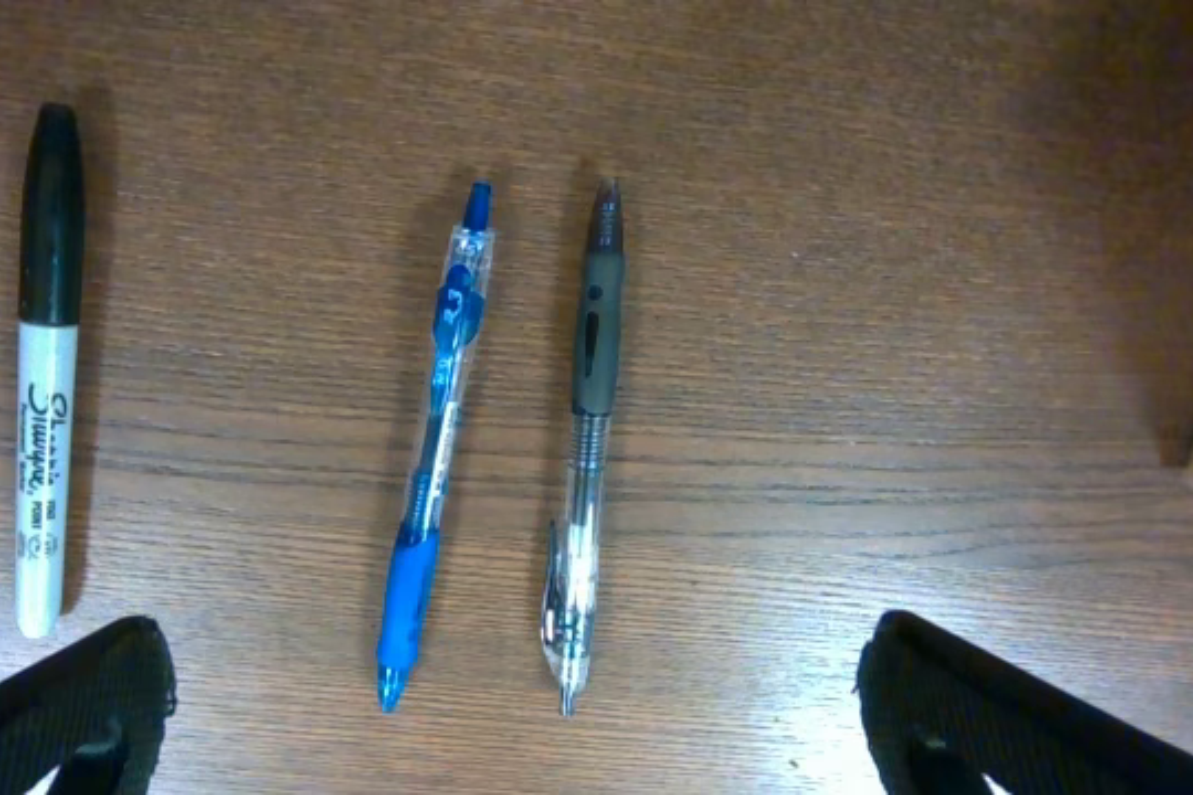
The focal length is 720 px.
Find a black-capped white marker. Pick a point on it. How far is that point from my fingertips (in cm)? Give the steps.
Where the fingertips would meet: pixel (518, 653), depth ≈ 9.5 cm
Black-capped white marker: pixel (54, 202), depth ≈ 16.4 cm
Ahead = object depth − fingertip depth = 16.4 − 9.5 = 6.9 cm
Right of the fingertips ≈ -10.8 cm
Down from the fingertips ≈ -7.9 cm
Distance = √(ahead² + right² + down²) = √(6.9² + (-10.8)² + (-7.9)²) = 15.1 cm
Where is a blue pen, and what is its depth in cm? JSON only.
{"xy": [471, 239], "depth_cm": 17.0}
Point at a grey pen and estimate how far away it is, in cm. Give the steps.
Position in the image: (575, 533)
Opposite edges: (559, 709), (609, 179)
Span in the image = √((609 − 559)² + (709 − 179)²) = 532 px
Physical span ≈ 14.8 cm
Distance = focal length × physical span ÷ span in the image = 720 × 14.8 ÷ 532 = 20.0 cm
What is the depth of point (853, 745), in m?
0.215
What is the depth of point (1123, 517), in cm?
20.2
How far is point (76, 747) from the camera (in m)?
0.076
